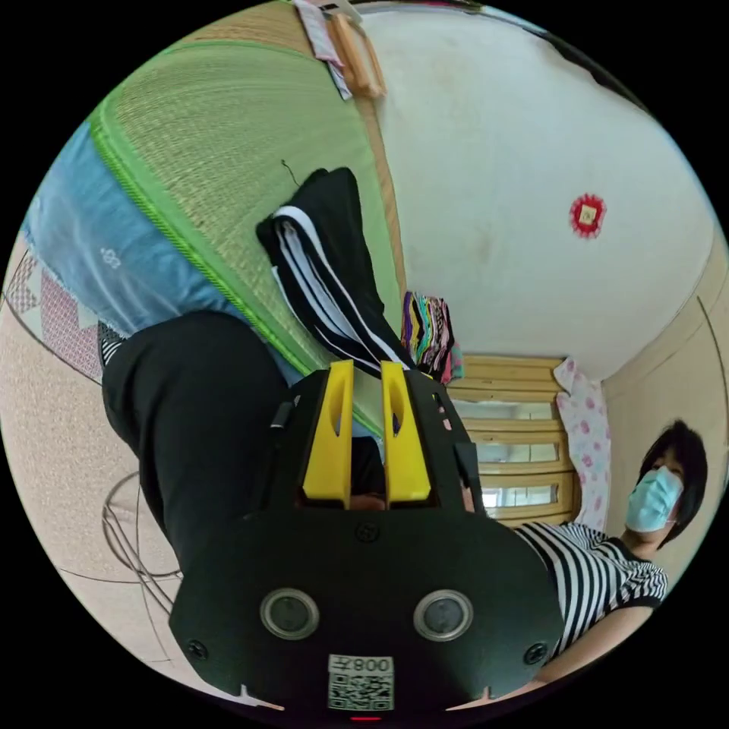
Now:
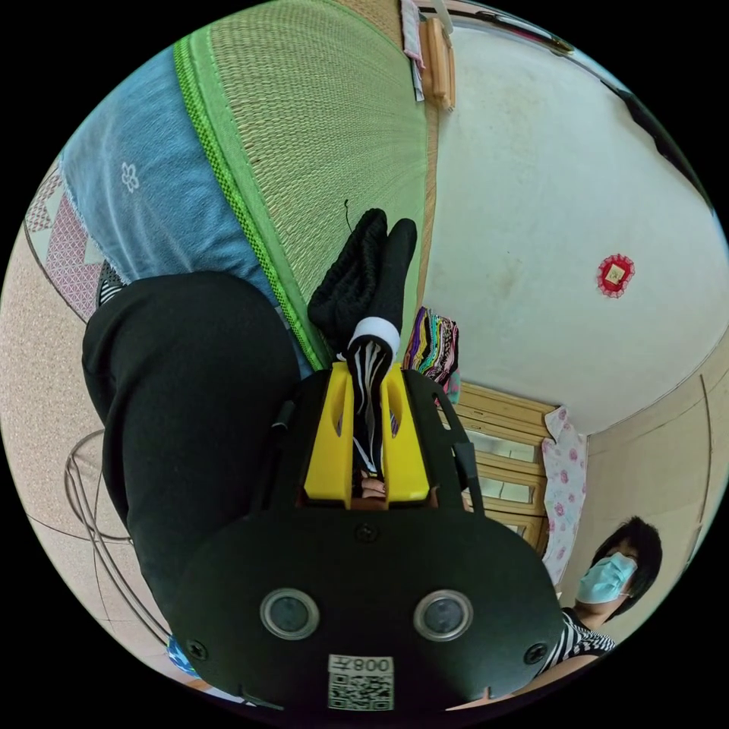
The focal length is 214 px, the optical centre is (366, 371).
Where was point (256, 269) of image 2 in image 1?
[226, 302]
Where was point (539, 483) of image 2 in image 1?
[562, 438]
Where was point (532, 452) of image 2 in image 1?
[549, 409]
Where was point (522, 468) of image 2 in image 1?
[542, 426]
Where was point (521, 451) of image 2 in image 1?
[538, 410]
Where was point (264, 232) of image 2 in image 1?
[224, 274]
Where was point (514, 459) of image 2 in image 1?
[533, 419]
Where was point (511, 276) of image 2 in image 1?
[485, 240]
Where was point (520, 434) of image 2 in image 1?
[533, 394]
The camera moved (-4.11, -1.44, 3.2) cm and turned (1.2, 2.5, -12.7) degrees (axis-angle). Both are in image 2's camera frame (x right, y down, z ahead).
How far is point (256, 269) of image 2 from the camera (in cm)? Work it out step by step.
Match in image 1: (226, 302)
Lens distortion: too large to triangulate
Depth by eye ≈ 14.2 cm
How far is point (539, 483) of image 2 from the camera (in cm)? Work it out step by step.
Match in image 1: (562, 438)
Lens distortion: too large to triangulate
Depth by eye ≈ 118.9 cm
